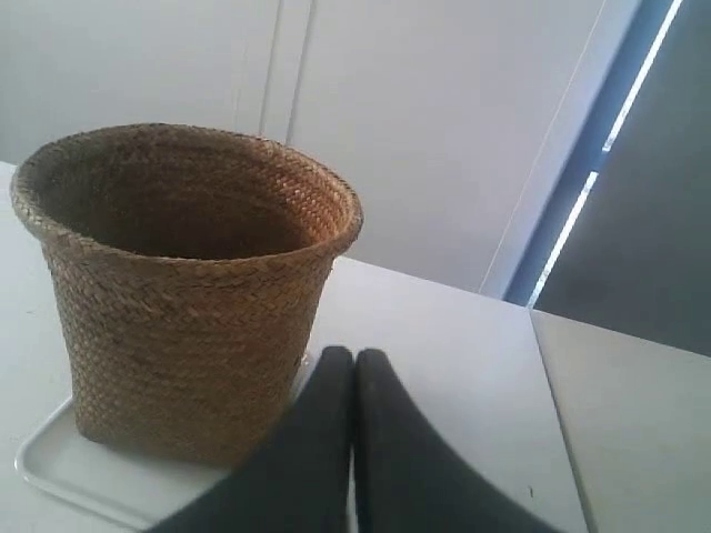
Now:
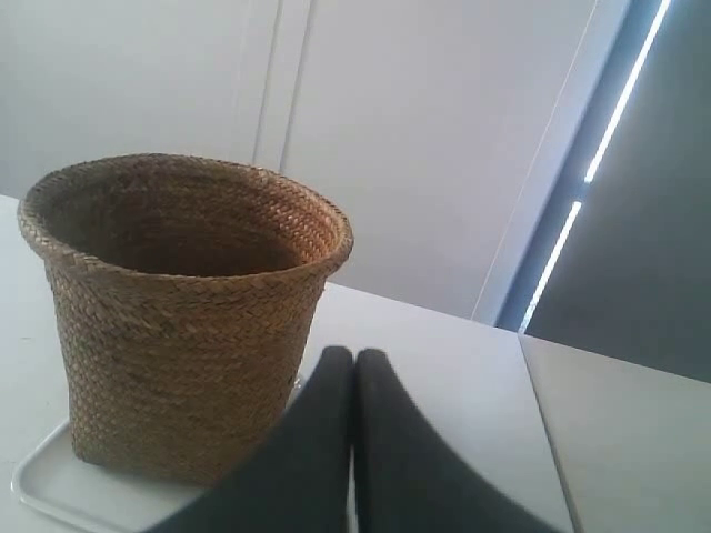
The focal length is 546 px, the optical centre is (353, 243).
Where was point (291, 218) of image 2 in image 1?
[298, 192]
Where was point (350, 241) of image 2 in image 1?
[359, 220]
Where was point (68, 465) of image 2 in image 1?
[72, 444]
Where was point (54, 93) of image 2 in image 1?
[56, 56]
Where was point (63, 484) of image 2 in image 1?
[68, 463]
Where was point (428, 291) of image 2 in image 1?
[437, 262]
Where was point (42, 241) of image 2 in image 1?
[36, 220]
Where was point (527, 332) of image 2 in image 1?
[536, 306]
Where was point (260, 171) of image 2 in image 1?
[265, 142]
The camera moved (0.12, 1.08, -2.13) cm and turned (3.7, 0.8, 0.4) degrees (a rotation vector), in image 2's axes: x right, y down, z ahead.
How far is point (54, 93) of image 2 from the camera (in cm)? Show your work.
In image 1: (56, 56)
Lens distortion: small
With the camera's turn undone = (56, 56) rotated by (-3.7, -0.8, -0.4) degrees = (51, 95)
Disparity in x = 51 - 54 = -3 px, too small to triangulate
Depth by eye ~ 123.7 cm
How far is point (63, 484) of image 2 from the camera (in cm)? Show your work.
In image 1: (68, 463)
Lens distortion: small
With the camera's turn undone = (68, 463) rotated by (-3.7, -0.8, -0.4) degrees = (51, 509)
Disparity in y = 509 - 484 = 25 px
Pixels from centre = 509 - 243 = 266 px
Depth = (focal length * move down - pixels from centre * move ahead) / disparity = (546 * 1.08 - 266 * (-2.13)) / 25 = (589.68 - (-566.58)) / 25 = 1156.26 / 25 = 46.3 cm
